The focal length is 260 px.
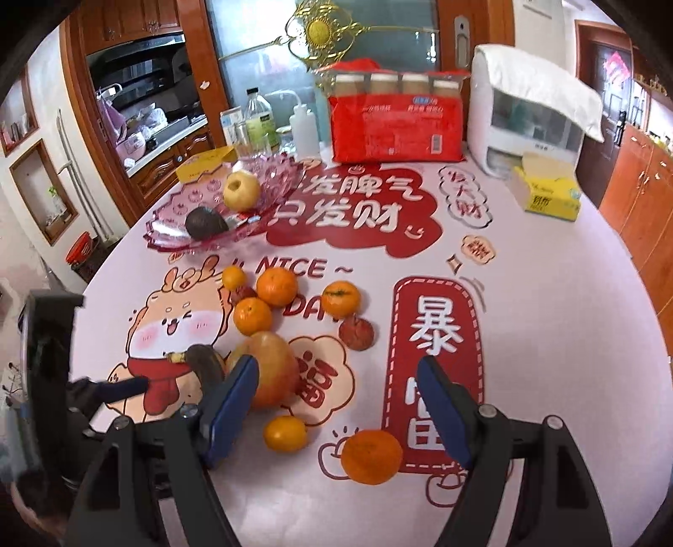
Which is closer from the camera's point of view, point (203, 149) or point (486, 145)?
point (486, 145)

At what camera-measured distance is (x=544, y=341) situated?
0.704 feet

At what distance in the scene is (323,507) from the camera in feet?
0.50

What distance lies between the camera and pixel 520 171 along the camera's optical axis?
0.36 metres

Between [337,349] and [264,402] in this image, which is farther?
[337,349]

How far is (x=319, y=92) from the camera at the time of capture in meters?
0.55

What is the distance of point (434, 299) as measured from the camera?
10.58 inches

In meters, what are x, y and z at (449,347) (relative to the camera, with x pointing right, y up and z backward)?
(0.110, -0.056, -0.231)

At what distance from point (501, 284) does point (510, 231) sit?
0.12m

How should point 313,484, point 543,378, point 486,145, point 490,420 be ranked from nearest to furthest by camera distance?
1. point 490,420
2. point 313,484
3. point 543,378
4. point 486,145

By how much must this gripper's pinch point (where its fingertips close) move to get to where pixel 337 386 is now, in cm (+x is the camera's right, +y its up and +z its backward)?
(-0.1, -5.1, -9.3)

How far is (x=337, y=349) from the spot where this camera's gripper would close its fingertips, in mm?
118

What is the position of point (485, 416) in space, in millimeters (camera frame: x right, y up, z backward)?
(51, -44, -70)

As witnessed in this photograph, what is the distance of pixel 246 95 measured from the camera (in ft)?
1.84

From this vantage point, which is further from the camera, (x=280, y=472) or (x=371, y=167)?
(x=371, y=167)

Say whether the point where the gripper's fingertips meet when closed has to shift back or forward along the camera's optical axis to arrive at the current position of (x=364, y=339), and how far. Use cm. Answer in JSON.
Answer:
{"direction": "forward", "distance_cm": 10.0}

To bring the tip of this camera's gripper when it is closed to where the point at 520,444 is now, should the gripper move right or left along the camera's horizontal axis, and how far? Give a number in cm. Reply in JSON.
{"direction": "right", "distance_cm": 6.1}

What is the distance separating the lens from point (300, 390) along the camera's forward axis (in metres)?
0.22

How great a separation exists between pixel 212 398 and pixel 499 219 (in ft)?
1.44

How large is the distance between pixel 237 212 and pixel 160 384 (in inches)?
12.30

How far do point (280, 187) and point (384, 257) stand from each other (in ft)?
0.71

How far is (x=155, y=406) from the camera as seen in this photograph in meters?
0.21

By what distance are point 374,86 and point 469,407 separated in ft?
1.71

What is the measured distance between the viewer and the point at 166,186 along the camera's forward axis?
1248mm

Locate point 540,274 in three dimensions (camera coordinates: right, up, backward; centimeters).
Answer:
(27.8, 2.1, -27.1)

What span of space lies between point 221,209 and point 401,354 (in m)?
0.41

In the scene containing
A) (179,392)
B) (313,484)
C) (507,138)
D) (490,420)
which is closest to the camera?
(490,420)
